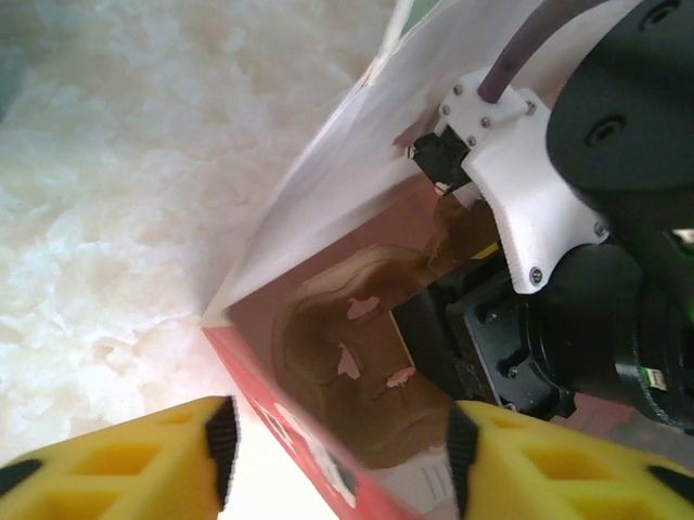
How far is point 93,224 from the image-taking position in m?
0.304

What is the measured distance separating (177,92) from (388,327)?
24.7 centimetres

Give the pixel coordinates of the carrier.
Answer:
(358, 325)

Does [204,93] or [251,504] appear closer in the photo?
[251,504]

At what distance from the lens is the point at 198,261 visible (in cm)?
32.2

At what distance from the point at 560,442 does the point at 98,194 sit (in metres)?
0.327

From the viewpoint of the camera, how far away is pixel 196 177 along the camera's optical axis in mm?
327

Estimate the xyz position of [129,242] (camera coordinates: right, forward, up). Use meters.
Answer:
(-0.153, 0.310, 0.016)

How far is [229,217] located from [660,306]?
0.281 meters

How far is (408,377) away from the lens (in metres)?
0.216

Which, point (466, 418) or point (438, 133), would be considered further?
point (438, 133)

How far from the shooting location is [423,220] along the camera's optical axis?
0.376m

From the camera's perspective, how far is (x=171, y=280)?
0.315 metres

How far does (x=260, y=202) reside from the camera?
0.340m

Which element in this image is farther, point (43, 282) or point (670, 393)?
point (43, 282)

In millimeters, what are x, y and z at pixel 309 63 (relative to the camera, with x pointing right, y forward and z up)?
(-26, 363, 171)

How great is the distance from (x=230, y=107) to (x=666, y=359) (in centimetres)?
32.3

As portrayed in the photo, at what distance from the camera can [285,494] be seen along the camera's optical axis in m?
0.322
